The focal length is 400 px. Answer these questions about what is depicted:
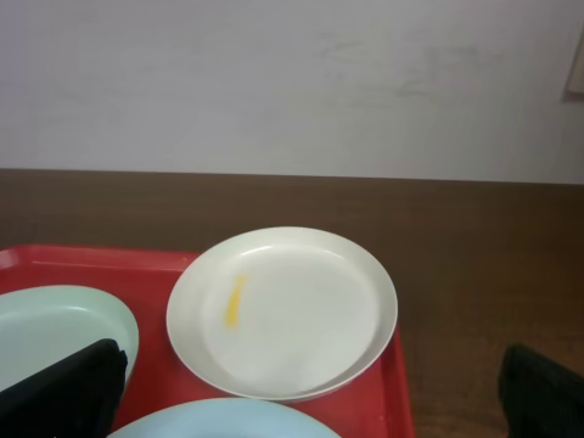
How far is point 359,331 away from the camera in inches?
12.68

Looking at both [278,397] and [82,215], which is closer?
[278,397]

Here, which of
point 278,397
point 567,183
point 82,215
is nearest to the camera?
point 278,397

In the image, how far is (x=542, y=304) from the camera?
36.0 centimetres

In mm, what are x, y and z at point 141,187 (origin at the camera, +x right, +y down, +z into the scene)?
(-221, -46, 592)

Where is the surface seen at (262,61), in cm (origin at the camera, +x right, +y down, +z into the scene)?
(-4.1, -22.0, 55.2)

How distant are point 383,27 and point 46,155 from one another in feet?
1.829

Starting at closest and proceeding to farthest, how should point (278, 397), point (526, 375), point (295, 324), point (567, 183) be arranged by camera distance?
point (526, 375)
point (278, 397)
point (295, 324)
point (567, 183)

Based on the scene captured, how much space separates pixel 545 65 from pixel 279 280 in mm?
469

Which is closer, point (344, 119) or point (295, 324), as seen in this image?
point (295, 324)

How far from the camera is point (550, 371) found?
74mm

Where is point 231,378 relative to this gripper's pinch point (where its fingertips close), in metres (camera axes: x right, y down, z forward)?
(-0.047, 0.081, 0.193)

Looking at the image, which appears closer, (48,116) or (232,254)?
(232,254)

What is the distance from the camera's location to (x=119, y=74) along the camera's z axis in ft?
1.902

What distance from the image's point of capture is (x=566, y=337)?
0.325m

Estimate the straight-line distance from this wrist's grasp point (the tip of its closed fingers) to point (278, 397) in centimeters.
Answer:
20.2

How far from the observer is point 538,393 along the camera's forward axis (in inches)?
3.04

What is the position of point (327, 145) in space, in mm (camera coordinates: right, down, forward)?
(56, -113, 603)

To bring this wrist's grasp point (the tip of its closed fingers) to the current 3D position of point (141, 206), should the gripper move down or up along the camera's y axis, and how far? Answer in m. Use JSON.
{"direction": "up", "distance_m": 0.052}

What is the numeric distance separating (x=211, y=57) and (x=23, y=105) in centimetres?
30.6

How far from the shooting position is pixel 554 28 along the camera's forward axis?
49.5cm

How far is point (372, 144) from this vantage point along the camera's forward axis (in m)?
0.596

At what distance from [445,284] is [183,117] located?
0.441m

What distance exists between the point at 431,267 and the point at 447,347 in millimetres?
112

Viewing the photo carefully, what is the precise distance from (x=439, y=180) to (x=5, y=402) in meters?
0.619

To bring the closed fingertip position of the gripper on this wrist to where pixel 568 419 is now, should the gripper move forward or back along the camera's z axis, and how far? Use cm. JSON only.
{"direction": "back", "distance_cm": 2.6}

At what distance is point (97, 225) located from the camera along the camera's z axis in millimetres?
499
